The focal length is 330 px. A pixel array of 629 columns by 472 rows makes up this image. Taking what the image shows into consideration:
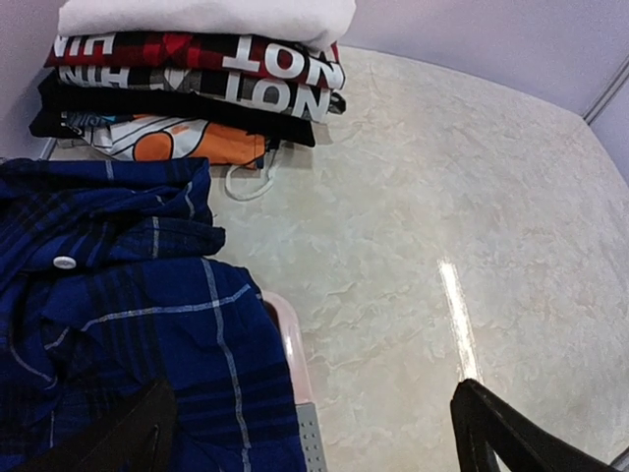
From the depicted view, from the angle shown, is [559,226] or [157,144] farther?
[559,226]

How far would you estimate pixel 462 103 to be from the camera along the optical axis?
0.504 m

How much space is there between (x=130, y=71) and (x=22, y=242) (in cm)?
18.1

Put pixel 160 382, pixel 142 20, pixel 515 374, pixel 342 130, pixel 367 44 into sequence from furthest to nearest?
pixel 367 44
pixel 342 130
pixel 515 374
pixel 142 20
pixel 160 382

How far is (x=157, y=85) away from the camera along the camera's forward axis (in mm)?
251

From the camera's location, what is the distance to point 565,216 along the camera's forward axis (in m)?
0.415

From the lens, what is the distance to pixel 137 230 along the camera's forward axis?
165 millimetres

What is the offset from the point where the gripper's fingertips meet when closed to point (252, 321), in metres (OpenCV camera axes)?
(-0.032, -0.006, 0.076)

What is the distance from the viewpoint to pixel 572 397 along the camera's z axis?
0.858 ft

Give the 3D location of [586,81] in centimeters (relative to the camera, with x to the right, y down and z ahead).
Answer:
(70.7, -38.6, 59.9)

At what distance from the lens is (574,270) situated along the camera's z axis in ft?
1.182

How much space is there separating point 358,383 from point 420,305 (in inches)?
3.72

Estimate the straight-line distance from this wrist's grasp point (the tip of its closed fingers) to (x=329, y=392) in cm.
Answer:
16.2

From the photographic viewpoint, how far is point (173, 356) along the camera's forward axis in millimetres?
155

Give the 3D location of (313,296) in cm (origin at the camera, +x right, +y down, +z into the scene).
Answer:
(0.1, 5.5, 27.7)

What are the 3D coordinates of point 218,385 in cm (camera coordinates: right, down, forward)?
(-4.8, 8.0, 15.6)

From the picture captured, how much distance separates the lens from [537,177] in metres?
0.446

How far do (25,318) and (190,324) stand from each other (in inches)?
3.73

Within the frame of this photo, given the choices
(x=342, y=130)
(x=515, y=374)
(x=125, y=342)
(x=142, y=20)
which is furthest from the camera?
(x=342, y=130)

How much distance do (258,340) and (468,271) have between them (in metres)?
0.247

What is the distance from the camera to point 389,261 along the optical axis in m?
0.310

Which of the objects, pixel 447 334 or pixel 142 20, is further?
pixel 447 334

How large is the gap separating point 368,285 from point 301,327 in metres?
0.073

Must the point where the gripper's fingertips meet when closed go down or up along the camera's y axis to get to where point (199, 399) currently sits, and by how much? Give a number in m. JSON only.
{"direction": "down", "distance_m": 0.035}

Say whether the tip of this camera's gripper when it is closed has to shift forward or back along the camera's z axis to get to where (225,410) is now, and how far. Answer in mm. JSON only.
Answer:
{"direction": "forward", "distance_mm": 58}

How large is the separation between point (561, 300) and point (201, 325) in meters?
0.404
